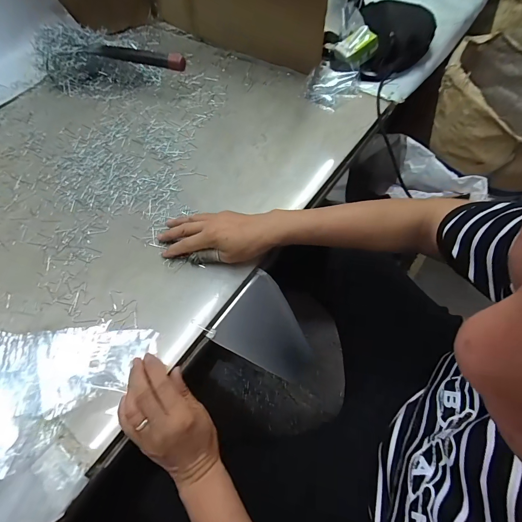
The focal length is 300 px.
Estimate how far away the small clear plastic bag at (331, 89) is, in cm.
59.0
